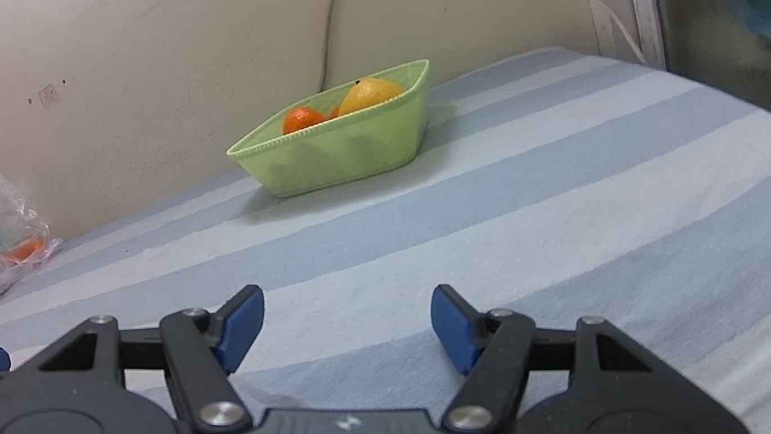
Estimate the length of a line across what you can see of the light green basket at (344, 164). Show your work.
Real span ≈ 15.2 cm
Opposite edges: (244, 168), (427, 107)
Apparent span = √((427 − 244)² + (168 − 107)²) = 193 px
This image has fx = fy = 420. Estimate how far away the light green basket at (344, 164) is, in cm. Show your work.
Distance = focal length × real span ÷ apparent span = 420 × 15.2 ÷ 193 = 33.1 cm
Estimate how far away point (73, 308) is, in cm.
31.6
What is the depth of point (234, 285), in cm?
25.2
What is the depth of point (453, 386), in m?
0.134
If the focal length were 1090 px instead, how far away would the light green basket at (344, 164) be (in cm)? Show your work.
Distance = focal length × real span ÷ apparent span = 1090 × 15.2 ÷ 193 = 85.8 cm
